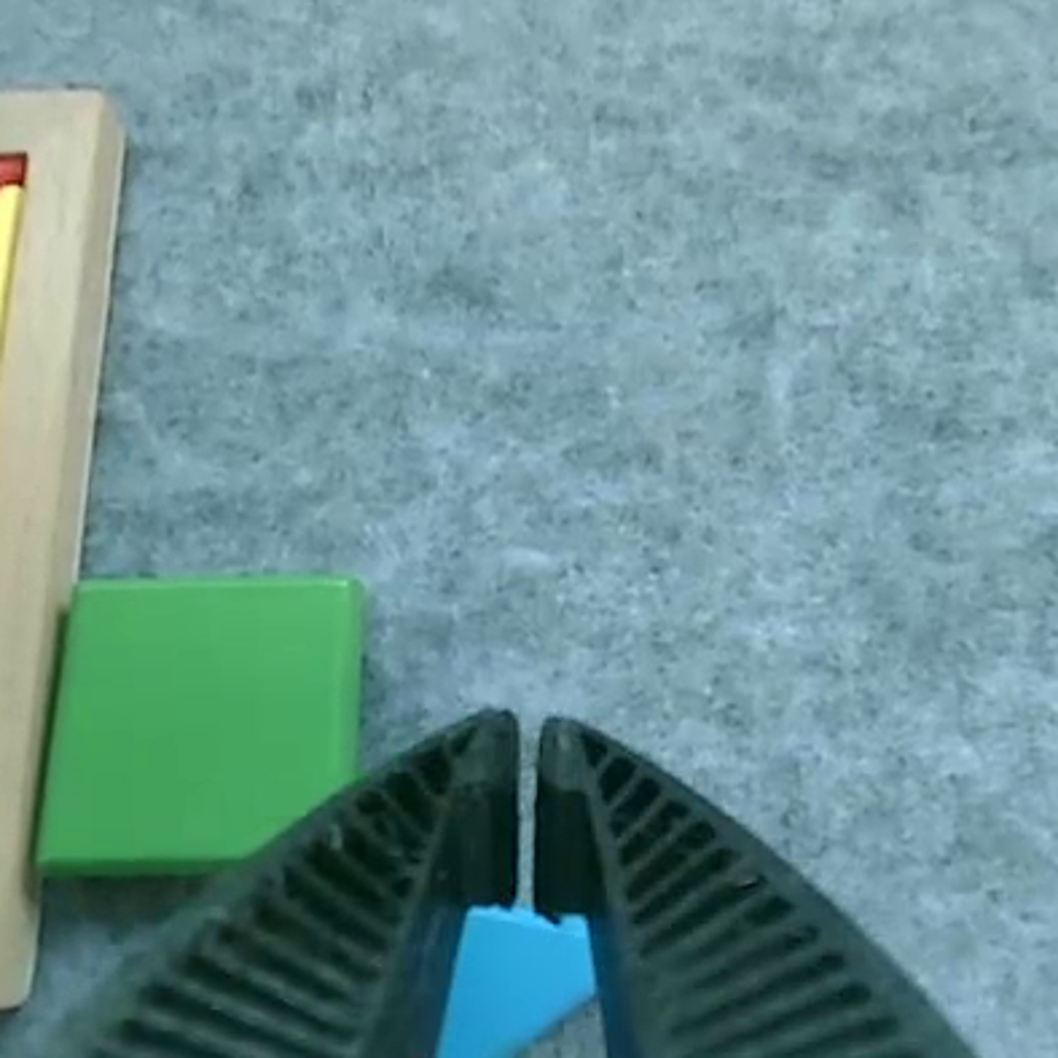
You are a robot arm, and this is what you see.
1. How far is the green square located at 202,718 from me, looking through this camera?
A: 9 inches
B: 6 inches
B: 6 inches
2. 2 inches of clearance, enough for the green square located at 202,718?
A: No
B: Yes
B: Yes
